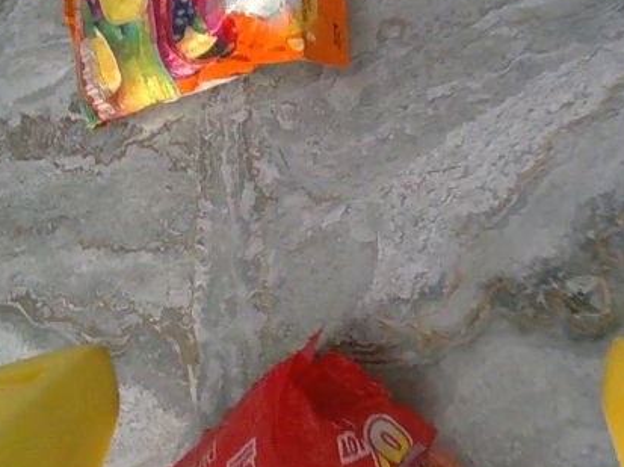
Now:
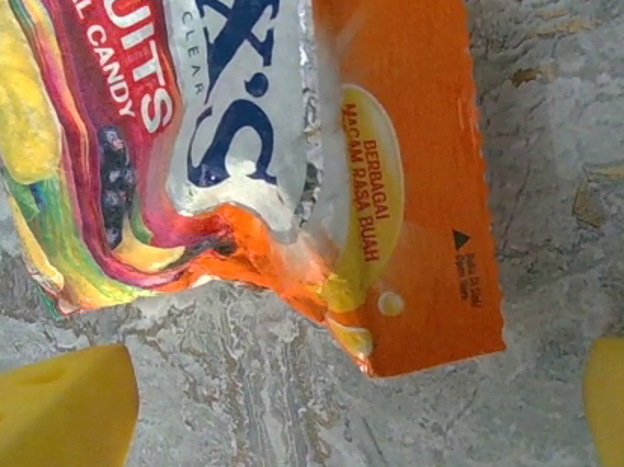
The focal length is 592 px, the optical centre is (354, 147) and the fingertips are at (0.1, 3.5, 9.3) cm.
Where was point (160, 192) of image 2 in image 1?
[217, 4]
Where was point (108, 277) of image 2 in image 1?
[162, 67]
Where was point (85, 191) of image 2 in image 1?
[161, 21]
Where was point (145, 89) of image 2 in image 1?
out of view
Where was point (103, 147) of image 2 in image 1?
[175, 1]
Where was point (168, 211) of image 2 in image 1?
[220, 13]
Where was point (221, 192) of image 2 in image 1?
[248, 0]
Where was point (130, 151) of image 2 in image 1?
[192, 1]
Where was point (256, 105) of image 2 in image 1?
out of view
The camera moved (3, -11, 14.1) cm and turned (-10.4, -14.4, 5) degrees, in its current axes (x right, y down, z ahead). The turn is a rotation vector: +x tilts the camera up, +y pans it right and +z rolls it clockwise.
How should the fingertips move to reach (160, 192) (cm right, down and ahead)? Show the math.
Match in image 1: (217, 4)
Lens distortion: small
With the camera's turn undone = (217, 4) rotated by (10.4, 14.4, -5) degrees = (348, -104)
Shift in y = -104 - 192 = -296 px
Pixels from centre = -104 - 147 = -251 px
Depth = (focal length * move down - pixels from centre * move ahead) / shift = (592 * (-11) - (-251) * 14.1) / (-296) = (-6512 - (-3539.1)) / (-296) = -2972.9 / (-296) = 10.0 cm
Right of the camera = (x - centre x) * depth / focal length = (160 - 354) * 10.0 / 592 = -3.3 cm
Down from the camera = (y - centre y) * depth / focal length = (192 - 147) * 10.0 / 592 = 0.8 cm
From the fingertips = (right, down, depth) - fingertips = (-3.3, 0.8, 10.0) - (0.1, 3.5, 9.3) = (-3.4, -2.7, 0.7) cm
Would closing now pinch that exact spot? no
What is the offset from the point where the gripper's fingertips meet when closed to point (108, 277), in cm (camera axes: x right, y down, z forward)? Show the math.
Match in image 1: (162, 67)
Lens distortion: small
With the camera's turn undone = (162, 67) rotated by (10.4, 14.4, -5) degrees = (302, -29)
Shift in y = -29 - 277 = -306 px
Pixels from centre = -29 - 147 = -176 px
Depth = (focal length * move down - pixels from centre * move ahead) / shift = (592 * (-11) - (-176) * 14.1) / (-306) = (-6512 - (-2481.6)) / (-306) = -4030.4 / (-306) = 13.2 cm
Right of the camera = (x - centre x) * depth / focal length = (108 - 354) * 13.2 / 592 = -5.5 cm
Down from the camera = (y - centre y) * depth / focal length = (277 - 147) * 13.2 / 592 = 2.9 cm
From the fingertips = (right, down, depth) - fingertips = (-5.5, 2.9, 13.2) - (0.1, 3.5, 9.3) = (-5.6, -0.6, 3.9) cm
Would closing now pinch that exact spot? no
